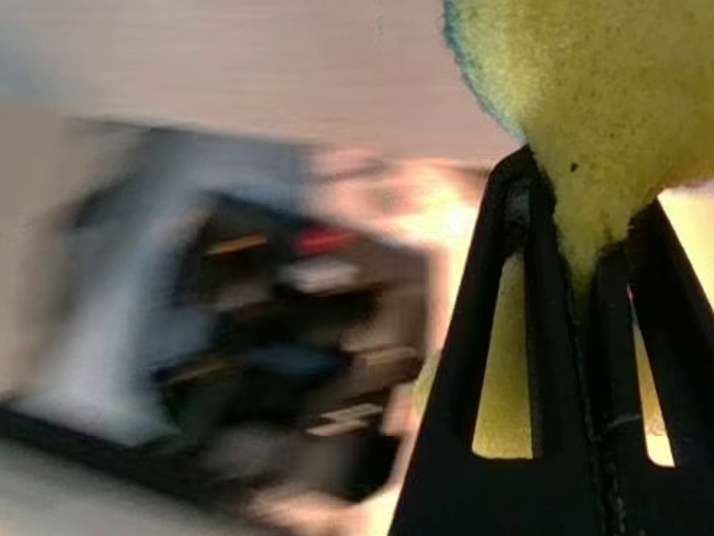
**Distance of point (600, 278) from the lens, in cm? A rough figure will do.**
~10 centimetres.

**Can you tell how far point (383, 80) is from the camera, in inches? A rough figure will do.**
~13 inches.

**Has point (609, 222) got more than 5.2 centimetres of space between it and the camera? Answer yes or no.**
Yes.

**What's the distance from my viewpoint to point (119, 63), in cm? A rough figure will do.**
~35 centimetres.

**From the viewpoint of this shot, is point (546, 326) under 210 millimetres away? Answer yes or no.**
Yes.

